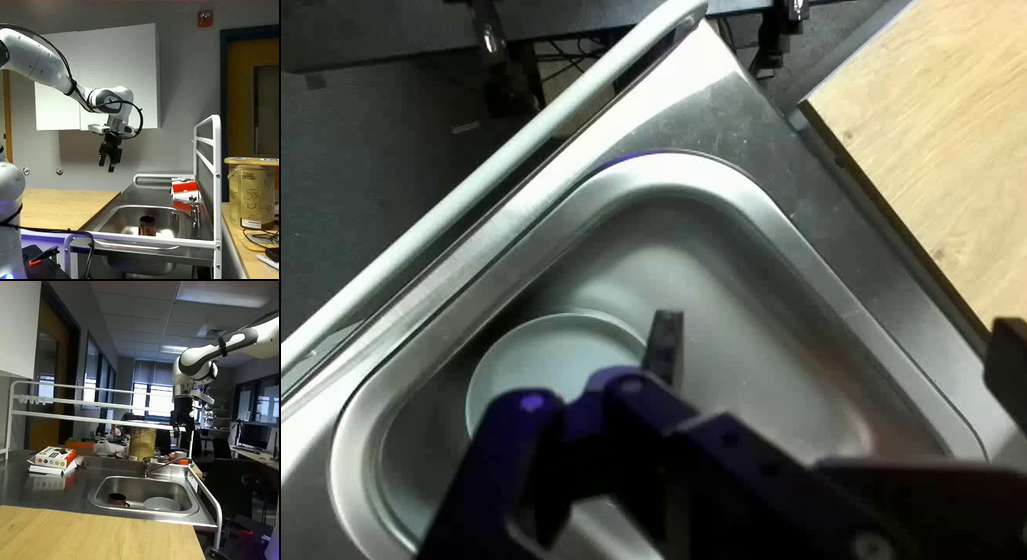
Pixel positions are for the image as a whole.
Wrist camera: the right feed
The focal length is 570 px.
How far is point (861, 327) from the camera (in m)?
0.481
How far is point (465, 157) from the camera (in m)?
1.192
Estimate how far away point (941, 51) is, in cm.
48.9
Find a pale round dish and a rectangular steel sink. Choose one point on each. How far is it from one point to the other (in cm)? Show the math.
Pale round dish: at (549, 358), depth ≈ 55.9 cm
Rectangular steel sink: at (744, 351), depth ≈ 60.1 cm
Difference across the image ≈ 19.2 cm
Depth difference = 60.1 - 55.9 = 4.2 cm
Straight-line distance = sqrt(difference across the image^2 + depth difference^2) = sqrt(19.2^2 + 4.2^2) = 19.7 cm
